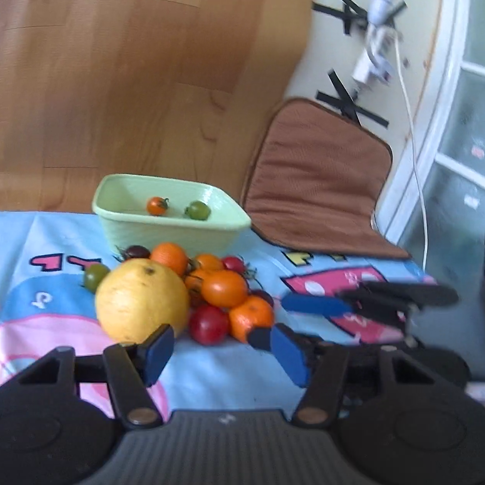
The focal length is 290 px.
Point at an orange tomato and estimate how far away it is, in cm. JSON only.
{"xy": [255, 312], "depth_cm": 21.6}
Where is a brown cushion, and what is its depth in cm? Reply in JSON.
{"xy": [319, 171], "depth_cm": 51.2}
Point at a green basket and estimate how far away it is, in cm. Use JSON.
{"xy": [122, 195], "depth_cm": 38.3}
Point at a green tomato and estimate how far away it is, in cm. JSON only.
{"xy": [94, 274], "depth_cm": 22.1}
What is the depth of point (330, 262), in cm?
40.7
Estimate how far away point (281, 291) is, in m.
0.30
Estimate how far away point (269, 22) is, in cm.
30.6
